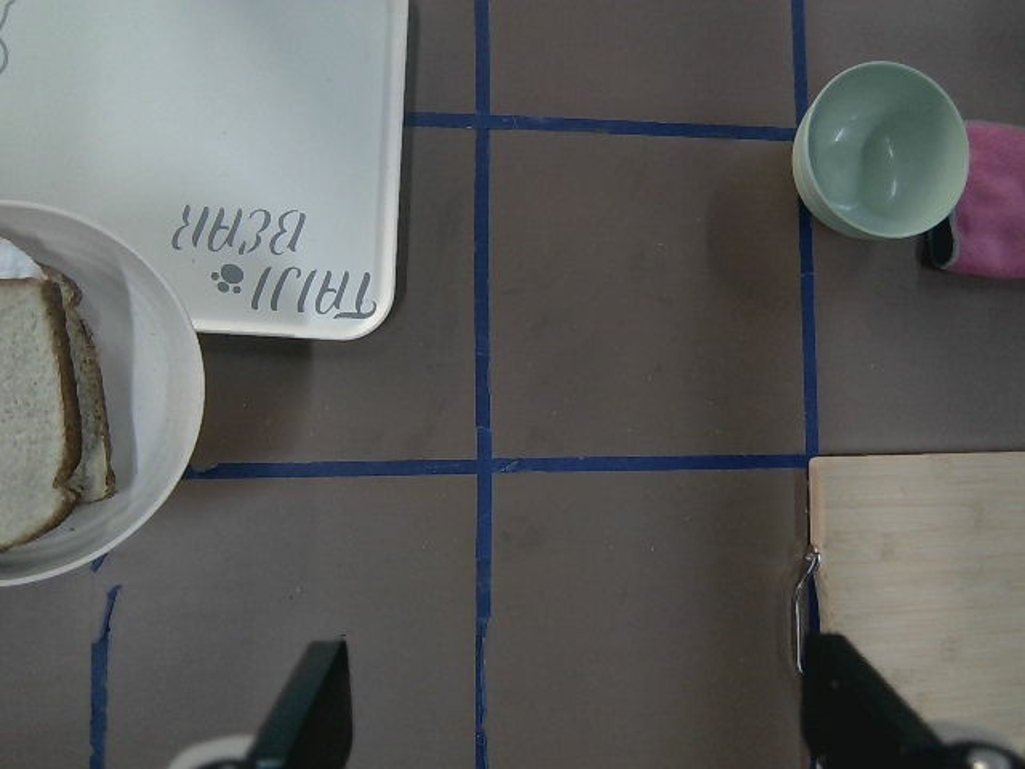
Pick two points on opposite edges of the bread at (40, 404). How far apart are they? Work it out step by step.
Real span ≈ 14.0 cm
Opposite edges: (40, 281), (40, 532)
Span in the image = 532 - 281 = 251 px
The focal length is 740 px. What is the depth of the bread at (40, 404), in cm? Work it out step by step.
Distance = focal length × real span / span in the image = 740 × 14.0 / 251 = 41.3 cm
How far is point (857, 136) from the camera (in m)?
0.54
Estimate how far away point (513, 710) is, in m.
0.50
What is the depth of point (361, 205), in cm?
50.0
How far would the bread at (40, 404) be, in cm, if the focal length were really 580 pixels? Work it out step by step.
Distance = focal length × real span / span in the image = 580 × 14.0 / 251 = 32.4 cm
